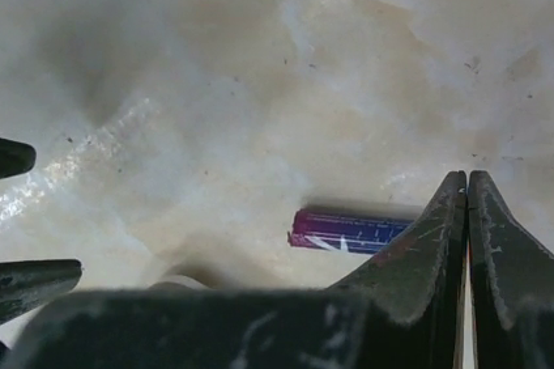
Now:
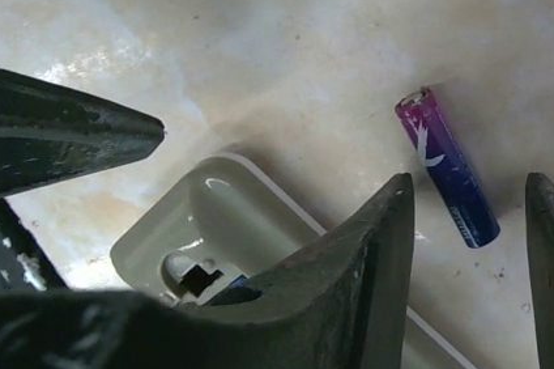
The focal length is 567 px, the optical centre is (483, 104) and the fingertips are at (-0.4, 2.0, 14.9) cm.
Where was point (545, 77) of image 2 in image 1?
[416, 170]
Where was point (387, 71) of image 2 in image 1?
[286, 187]
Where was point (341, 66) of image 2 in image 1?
[248, 189]
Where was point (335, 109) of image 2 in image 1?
[252, 224]
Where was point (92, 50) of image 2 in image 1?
[42, 212]
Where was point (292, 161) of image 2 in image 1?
[228, 269]
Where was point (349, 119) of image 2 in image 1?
[266, 230]
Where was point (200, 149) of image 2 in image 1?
[150, 273]
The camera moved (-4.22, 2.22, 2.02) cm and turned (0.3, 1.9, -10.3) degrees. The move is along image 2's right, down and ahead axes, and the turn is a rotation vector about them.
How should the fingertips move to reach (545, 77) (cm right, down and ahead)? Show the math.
Same point in image 1: (416, 170)
Lens distortion: small
Without the rotation = (416, 170) rotated by (-0.3, -1.9, 10.3) degrees = (386, 159)
Shift in x = 386 - 545 = -159 px
Pixels from centre = 386 - 483 = -97 px
Depth = (focal length * move right - pixels from centre * move ahead) / shift = (567 * (-4.22) - (-97) * 2.02) / (-159) = (-2392.74 - (-195.94)) / (-159) = -2196.8 / (-159) = 13.8 cm
Right of the camera = (x - centre x) * depth / focal length = (545 - 483) * 13.8 / 567 = 1.5 cm
Down from the camera = (y - centre y) * depth / focal length = (77 - 104) * 13.8 / 567 = -0.7 cm
Offset = (right, down, depth) - fingertips = (1.5, -0.7, 13.8) - (-0.4, 2.0, 14.9) = (1.9, -2.7, -1.1) cm
Between the fingers? no
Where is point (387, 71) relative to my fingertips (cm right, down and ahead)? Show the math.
Same point in image 1: (286, 187)
Lens distortion: small
Without the rotation = (286, 187) rotated by (-0.3, -1.9, 10.3) degrees = (252, 152)
Shift in x = 252 - 387 = -135 px
Pixels from centre = 252 - 483 = -231 px
Depth = (focal length * move right - pixels from centre * move ahead) / shift = (567 * (-4.22) - (-231) * 2.02) / (-135) = (-2392.74 - (-466.62)) / (-135) = -1926.12 / (-135) = 14.3 cm
Right of the camera = (x - centre x) * depth / focal length = (387 - 483) * 14.3 / 567 = -2.4 cm
Down from the camera = (y - centre y) * depth / focal length = (71 - 104) * 14.3 / 567 = -0.8 cm
Offset = (right, down, depth) - fingertips = (-2.4, -0.8, 14.3) - (-0.4, 2.0, 14.9) = (-2.0, -2.8, -0.6) cm
Between the fingers? no
